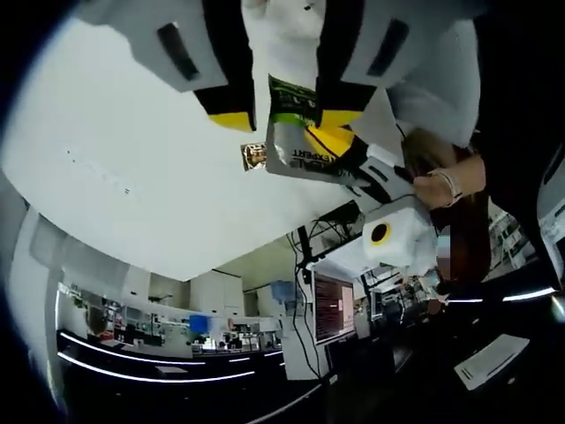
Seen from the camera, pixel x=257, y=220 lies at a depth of 0.54 meters.
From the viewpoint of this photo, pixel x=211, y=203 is 0.44 meters away.
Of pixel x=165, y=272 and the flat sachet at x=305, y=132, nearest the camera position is the flat sachet at x=305, y=132.
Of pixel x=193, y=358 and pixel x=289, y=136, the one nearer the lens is pixel x=289, y=136.
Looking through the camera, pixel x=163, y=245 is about 0.57 meters away.
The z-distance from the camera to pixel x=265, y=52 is 0.20 meters.
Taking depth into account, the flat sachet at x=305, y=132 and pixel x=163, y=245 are 0.64 meters apart.
